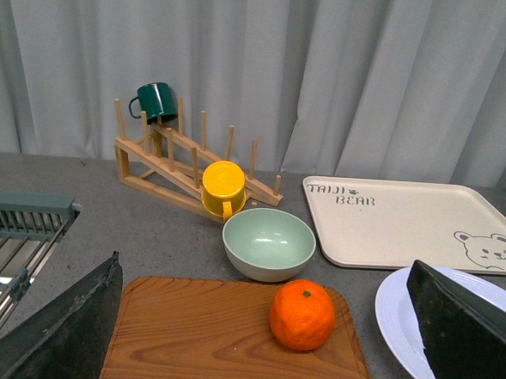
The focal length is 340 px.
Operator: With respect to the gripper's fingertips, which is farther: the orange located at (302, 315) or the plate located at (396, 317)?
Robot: the plate
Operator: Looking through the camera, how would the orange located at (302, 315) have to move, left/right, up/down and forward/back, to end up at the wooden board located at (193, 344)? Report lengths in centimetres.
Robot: left by 12.1 centimetres, then down by 4.5 centimetres, then forward by 3.5 centimetres
